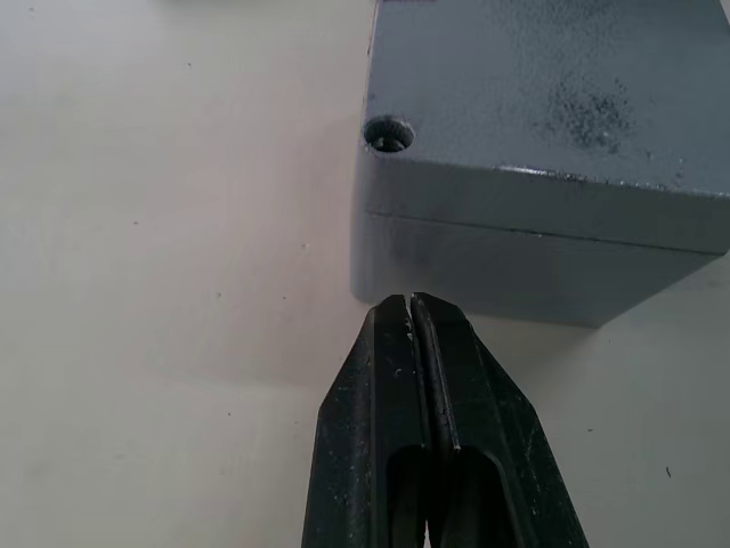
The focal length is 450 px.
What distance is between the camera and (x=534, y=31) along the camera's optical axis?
3.40 inches

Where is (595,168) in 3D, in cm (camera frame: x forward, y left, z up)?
(7.0, -3.6, 1.7)

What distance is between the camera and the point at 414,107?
74 millimetres

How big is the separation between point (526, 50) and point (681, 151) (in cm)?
3.2

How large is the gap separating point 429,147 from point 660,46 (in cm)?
5.6

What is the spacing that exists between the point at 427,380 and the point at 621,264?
0.166 feet

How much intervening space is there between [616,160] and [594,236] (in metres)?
0.02

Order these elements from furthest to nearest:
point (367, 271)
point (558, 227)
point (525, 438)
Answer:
point (367, 271)
point (558, 227)
point (525, 438)

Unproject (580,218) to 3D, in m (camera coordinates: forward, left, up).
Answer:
(0.078, -0.037, 0.010)

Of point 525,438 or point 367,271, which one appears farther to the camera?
point 367,271

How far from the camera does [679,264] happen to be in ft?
0.29

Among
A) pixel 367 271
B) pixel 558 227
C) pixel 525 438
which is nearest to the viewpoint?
pixel 525 438

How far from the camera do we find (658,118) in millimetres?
77

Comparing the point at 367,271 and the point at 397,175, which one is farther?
the point at 367,271

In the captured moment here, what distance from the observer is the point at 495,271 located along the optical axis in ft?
0.31

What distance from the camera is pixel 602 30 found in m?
0.09

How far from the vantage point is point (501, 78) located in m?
0.08

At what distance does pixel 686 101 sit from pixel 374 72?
0.183ft

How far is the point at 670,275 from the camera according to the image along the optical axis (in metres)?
0.09

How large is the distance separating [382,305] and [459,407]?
0.02 meters

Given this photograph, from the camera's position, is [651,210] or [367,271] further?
[367,271]

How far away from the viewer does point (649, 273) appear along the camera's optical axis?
0.09 meters

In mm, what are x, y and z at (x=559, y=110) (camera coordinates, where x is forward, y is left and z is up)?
(76, -33, 28)
